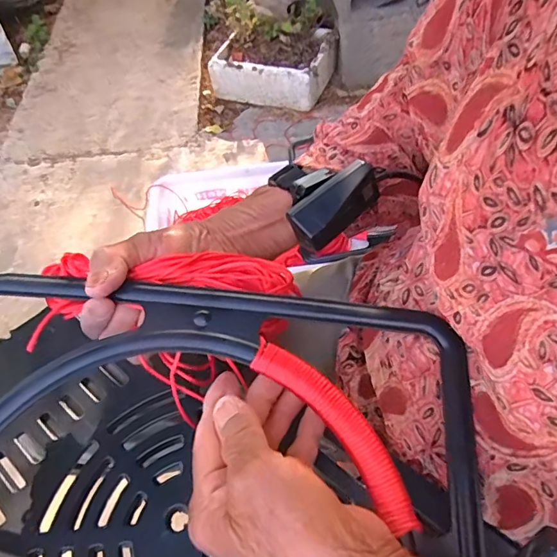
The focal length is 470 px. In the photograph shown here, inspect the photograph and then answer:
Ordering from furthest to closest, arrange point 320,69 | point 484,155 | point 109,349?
point 320,69
point 109,349
point 484,155

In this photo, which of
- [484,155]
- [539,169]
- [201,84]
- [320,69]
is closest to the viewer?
[539,169]

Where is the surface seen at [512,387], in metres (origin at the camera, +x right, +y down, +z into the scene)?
(0.120, 0.056, 0.238)

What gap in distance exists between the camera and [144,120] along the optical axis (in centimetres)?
134.1

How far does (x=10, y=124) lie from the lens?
4.577ft

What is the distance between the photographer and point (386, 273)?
0.360 meters

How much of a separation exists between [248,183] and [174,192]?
0.167 metres

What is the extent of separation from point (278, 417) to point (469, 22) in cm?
27.0

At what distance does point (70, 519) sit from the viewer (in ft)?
0.991

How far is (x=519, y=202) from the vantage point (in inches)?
8.33

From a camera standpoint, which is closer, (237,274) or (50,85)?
(237,274)

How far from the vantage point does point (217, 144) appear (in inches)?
49.19

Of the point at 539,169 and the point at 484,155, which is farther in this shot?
the point at 484,155

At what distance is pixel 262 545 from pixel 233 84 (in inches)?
52.28

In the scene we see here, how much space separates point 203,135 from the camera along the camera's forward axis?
50.47 inches

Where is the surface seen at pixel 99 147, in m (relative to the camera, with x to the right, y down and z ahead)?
(-0.498, -0.364, 1.298)

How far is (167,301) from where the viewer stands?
0.301m

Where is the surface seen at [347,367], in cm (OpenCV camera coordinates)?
(5.3, 6.9, 36.1)

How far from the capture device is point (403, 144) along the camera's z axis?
37.6 cm

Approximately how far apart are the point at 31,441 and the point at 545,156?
14.13 inches

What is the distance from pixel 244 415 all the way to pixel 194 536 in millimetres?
58

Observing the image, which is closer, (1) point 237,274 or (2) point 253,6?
(1) point 237,274

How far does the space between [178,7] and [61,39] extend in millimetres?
432
